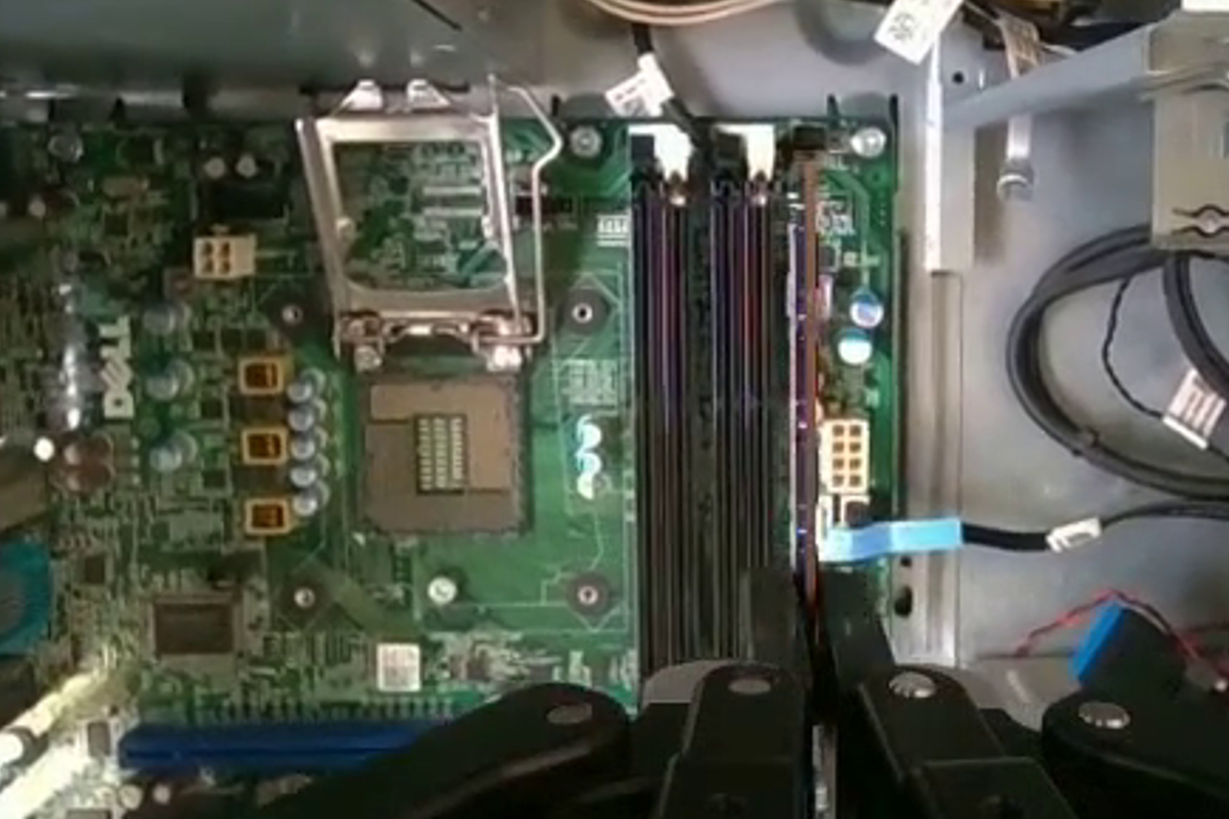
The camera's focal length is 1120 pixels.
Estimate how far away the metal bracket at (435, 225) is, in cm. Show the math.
Actual size ≈ 5.4 cm
Edges: (315, 225), (542, 225)
Size in pixels = 542 − 315 = 227 px
Depth = focal length × actual size ÷ size in pixels = 1120 × 5.4 ÷ 227 = 26.6 cm
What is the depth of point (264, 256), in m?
0.29
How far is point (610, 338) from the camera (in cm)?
29.0
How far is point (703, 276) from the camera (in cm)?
28.3
